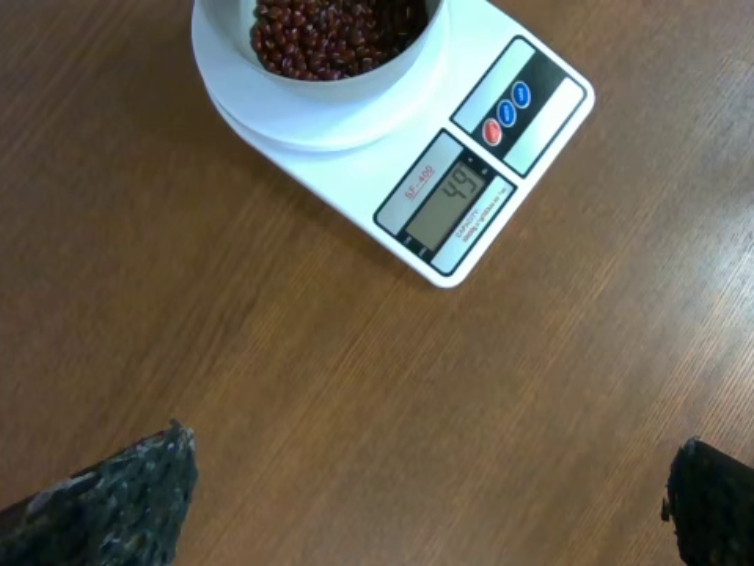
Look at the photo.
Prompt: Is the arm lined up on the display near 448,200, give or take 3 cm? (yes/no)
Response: yes

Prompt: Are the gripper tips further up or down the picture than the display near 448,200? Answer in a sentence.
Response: The gripper tips are further down in the picture.

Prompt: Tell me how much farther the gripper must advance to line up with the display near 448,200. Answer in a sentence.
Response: Projected onto the approach axis, the distance from the fingertips to the display near 448,200 comes to 21.4 cm.

